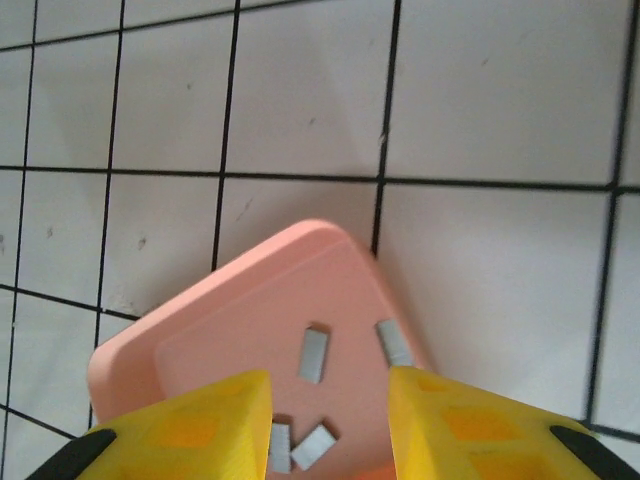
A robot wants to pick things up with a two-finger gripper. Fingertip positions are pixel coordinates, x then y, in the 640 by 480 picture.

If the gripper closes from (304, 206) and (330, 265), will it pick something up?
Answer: No

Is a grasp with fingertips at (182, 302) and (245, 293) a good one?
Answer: No

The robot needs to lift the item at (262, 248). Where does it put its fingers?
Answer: [[231, 252], [242, 311]]

